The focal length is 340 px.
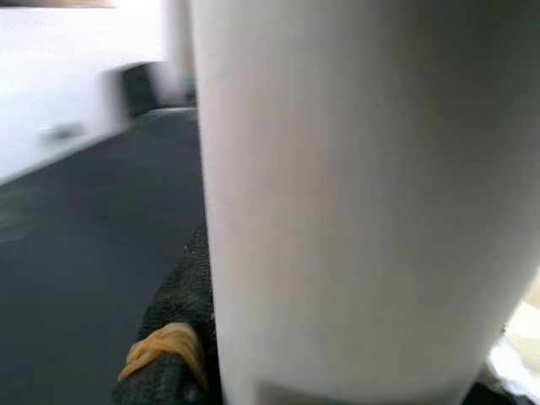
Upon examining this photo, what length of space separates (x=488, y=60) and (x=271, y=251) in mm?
41

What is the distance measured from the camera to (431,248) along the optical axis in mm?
53

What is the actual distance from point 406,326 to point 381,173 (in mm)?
29

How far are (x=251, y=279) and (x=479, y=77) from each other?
47 mm

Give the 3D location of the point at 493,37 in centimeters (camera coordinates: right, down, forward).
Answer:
(2.7, -2.0, 4.3)

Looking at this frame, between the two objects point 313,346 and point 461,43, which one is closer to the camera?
point 461,43

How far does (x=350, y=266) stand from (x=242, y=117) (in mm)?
29

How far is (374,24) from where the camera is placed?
44mm

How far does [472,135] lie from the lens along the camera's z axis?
47 millimetres

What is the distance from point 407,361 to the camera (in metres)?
0.065

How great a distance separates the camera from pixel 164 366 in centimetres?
6.3

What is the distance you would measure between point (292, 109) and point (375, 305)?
3.6cm

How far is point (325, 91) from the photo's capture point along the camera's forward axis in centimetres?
4.9

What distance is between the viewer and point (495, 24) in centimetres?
4.2

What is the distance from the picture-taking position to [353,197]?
5.1 cm

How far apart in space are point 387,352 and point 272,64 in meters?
0.054

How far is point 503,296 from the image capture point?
0.198 ft

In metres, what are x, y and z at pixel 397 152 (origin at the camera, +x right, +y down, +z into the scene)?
(0.017, -0.006, 0.048)

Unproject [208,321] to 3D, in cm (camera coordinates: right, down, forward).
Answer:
(-1.3, 2.5, 6.8)
